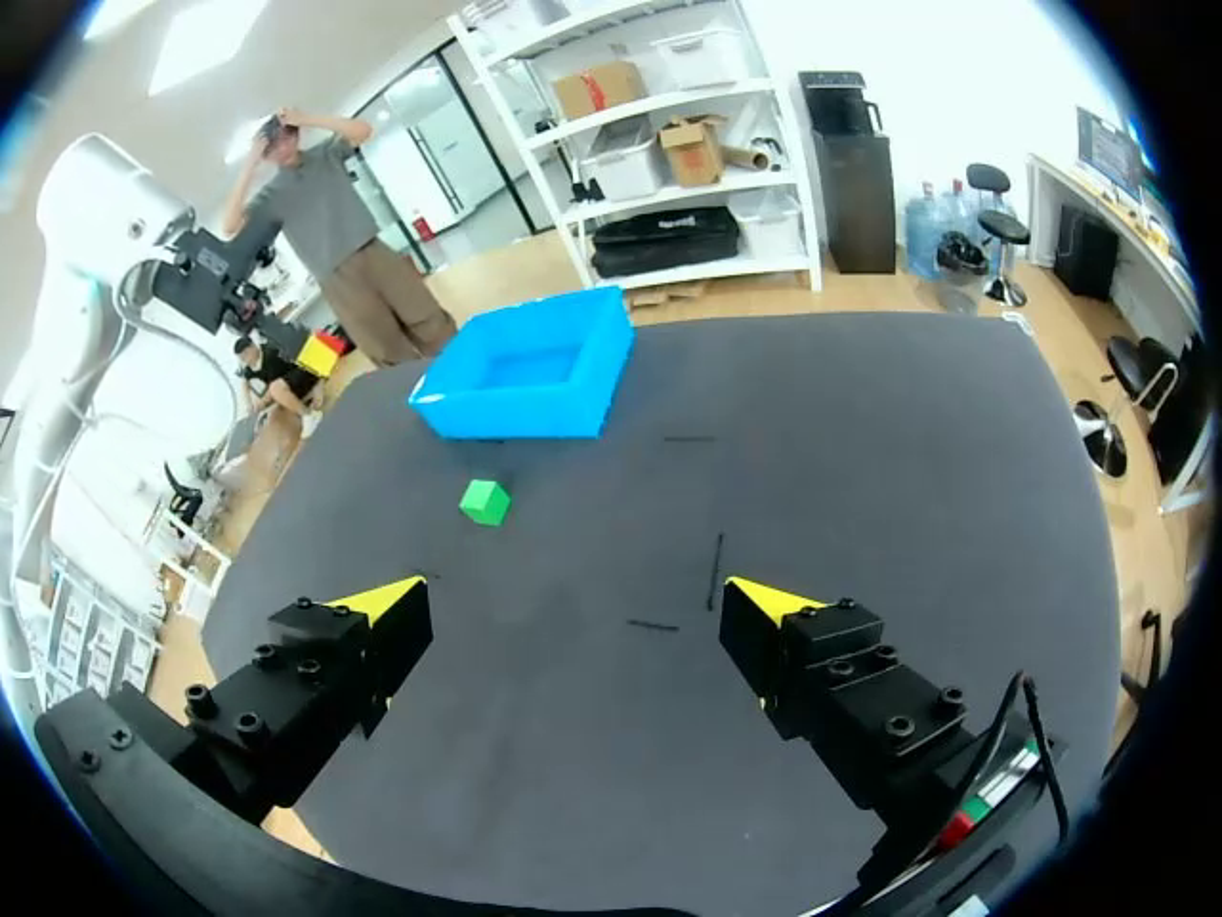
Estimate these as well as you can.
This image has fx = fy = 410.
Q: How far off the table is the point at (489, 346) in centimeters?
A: 3.1 cm
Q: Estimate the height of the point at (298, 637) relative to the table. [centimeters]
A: 22.1 cm
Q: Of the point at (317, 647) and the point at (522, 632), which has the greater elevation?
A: the point at (317, 647)
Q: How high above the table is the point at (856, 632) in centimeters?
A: 17.7 cm
